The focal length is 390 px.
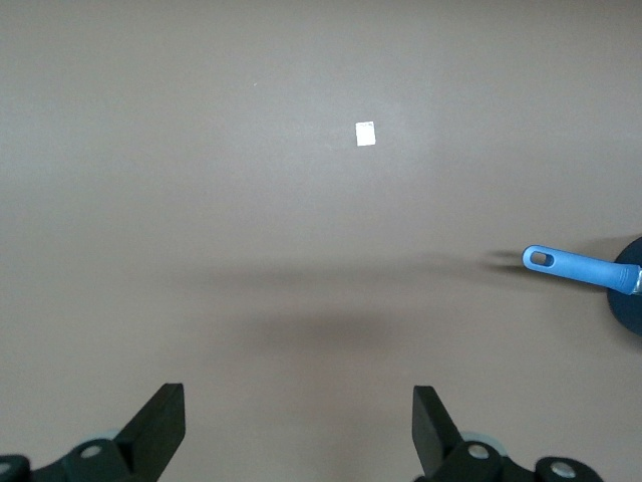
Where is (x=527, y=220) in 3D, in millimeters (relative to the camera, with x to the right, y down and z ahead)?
(284, -35, 541)

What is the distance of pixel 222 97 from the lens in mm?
526

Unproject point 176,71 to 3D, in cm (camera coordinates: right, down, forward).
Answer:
(-20.0, -23.5, 52.3)

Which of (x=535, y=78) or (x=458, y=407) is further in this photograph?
(x=458, y=407)

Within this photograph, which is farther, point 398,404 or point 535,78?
point 398,404

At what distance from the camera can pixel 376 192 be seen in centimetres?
54.0

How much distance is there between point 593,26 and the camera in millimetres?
505

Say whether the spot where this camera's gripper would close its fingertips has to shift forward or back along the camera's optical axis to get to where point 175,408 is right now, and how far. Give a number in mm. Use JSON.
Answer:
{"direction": "back", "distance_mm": 22}

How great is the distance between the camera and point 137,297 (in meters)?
0.568

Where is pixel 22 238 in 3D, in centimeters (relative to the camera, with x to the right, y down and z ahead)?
(-43.8, -1.0, 55.9)

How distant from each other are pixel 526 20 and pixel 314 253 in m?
0.417

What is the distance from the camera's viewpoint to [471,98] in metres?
0.520

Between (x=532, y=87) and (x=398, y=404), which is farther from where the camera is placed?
(x=398, y=404)

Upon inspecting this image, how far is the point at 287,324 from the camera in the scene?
1.869 feet

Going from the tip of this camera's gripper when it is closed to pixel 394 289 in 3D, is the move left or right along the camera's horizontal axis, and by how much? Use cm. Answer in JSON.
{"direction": "right", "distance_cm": 11.2}

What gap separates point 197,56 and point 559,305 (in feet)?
2.018

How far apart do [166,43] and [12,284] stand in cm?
41.5

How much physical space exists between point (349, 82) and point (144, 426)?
495 mm

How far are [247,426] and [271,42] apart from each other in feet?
1.820

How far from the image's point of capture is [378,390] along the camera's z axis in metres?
0.581

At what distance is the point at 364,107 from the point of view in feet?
1.722

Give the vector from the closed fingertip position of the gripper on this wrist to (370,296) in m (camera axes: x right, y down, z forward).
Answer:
(0.077, 0.012, 0.397)

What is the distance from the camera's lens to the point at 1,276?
1.863 ft

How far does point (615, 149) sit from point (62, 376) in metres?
0.865

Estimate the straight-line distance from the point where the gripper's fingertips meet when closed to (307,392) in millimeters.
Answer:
449
